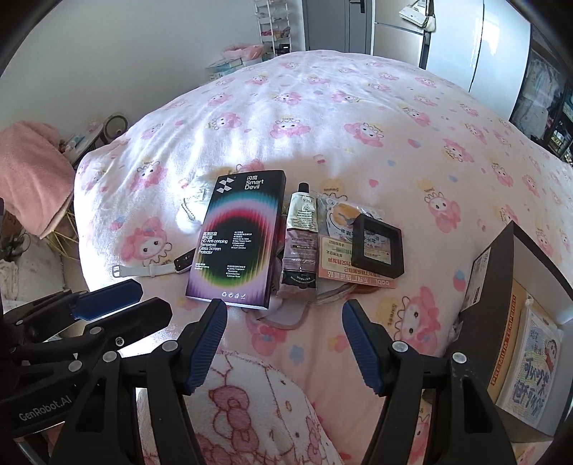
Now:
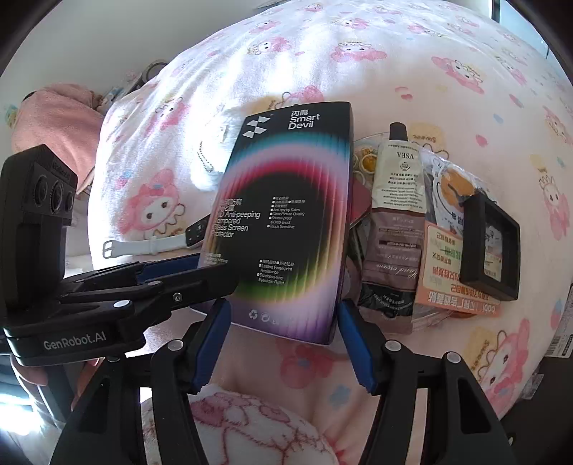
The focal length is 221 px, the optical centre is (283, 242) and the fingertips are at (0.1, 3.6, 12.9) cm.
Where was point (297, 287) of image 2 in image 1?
[247, 277]
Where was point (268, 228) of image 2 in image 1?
[231, 248]
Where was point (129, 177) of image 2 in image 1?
[123, 222]
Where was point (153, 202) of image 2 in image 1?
[147, 240]
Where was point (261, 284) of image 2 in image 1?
[228, 278]
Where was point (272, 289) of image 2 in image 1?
[234, 280]
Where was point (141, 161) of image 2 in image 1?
[132, 210]
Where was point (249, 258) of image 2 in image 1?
[221, 264]
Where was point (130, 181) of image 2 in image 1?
[125, 225]
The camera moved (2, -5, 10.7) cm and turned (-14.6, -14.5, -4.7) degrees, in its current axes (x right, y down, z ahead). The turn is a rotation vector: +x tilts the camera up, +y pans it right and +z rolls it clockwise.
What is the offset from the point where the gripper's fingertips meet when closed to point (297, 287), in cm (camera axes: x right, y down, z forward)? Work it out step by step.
In image 1: (247, 277)
Lens distortion: small
Without the rotation = (247, 277) rotated by (14.6, 14.5, 4.7) degrees = (303, 219)
Disparity in y = 219 − 287 = -68 px
Pixels from centre = 219 − 242 = -23 px
Depth = (focal length × move down − pixels from centre × move ahead) ÷ disparity = (221 × (-5) − (-23) × 10.7) ÷ (-68) = (-1105 − (-246.1)) ÷ (-68) = -858.9 ÷ (-68) = 12.6 cm
Right of the camera = (x − centre x) × depth ÷ focal length = (297 − 283) × 12.6 ÷ 221 = 0.8 cm
Down from the camera = (y − centre y) × depth ÷ focal length = (287 − 242) × 12.6 ÷ 221 = 2.6 cm
Offset = (right, down, depth) − fingertips = (0.8, 2.6, 12.6) − (0.1, 3.6, 12.9) = (0.7, -1.0, -0.3) cm
If I closed now, would that point be between the fingertips? maybe
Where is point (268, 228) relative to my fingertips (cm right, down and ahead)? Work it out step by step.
In image 1: (231, 248)
Lens distortion: small
Without the rotation = (231, 248) rotated by (14.6, 14.5, 4.7) degrees = (289, 189)
Disparity in y = 189 − 228 = -39 px
Pixels from centre = 189 − 242 = -53 px
Depth = (focal length × move down − pixels from centre × move ahead) ÷ disparity = (221 × (-5) − (-53) × 10.7) ÷ (-39) = (-1105 − (-567.1)) ÷ (-39) = -537.9 ÷ (-39) = 13.8 cm
Right of the camera = (x − centre x) × depth ÷ focal length = (268 − 283) × 13.8 ÷ 221 = -0.9 cm
Down from the camera = (y − centre y) × depth ÷ focal length = (228 − 242) × 13.8 ÷ 221 = -0.9 cm
Offset = (right, down, depth) − fingertips = (-0.9, -0.9, 13.8) − (0.1, 3.6, 12.9) = (-1.0, -4.5, 0.9) cm
If I closed now, would that point be between the fingertips? no
